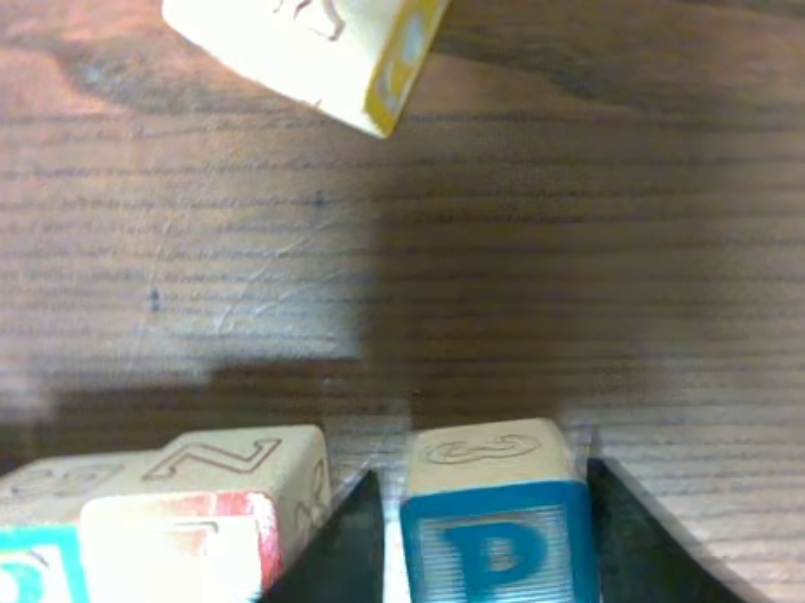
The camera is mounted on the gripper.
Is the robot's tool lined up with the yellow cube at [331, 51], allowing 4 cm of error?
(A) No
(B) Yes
A
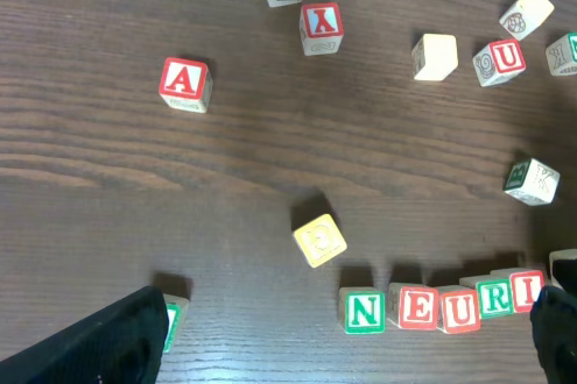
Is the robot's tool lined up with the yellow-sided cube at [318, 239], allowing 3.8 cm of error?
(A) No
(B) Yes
A
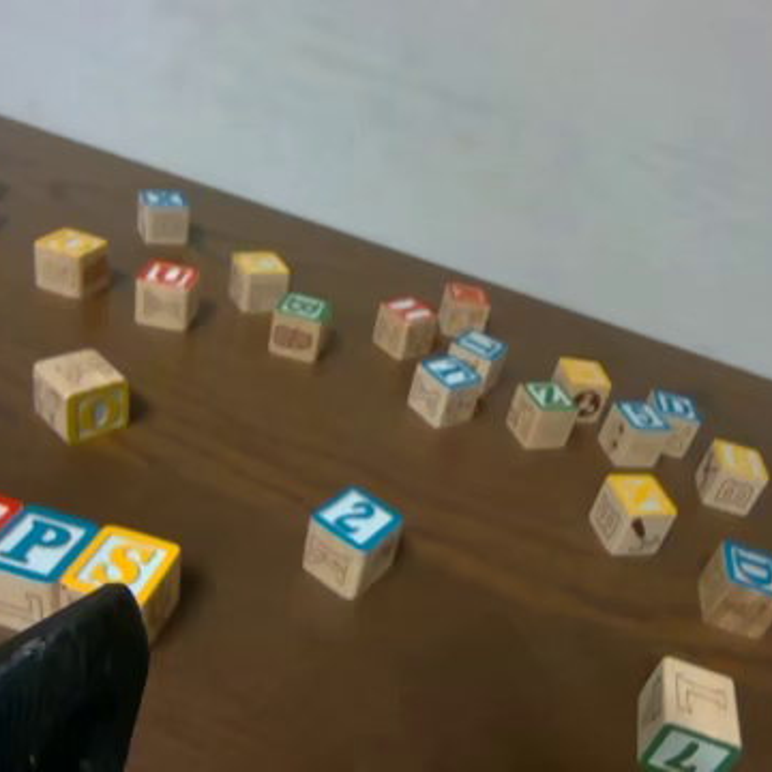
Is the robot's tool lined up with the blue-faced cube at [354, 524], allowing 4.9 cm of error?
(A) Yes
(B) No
B
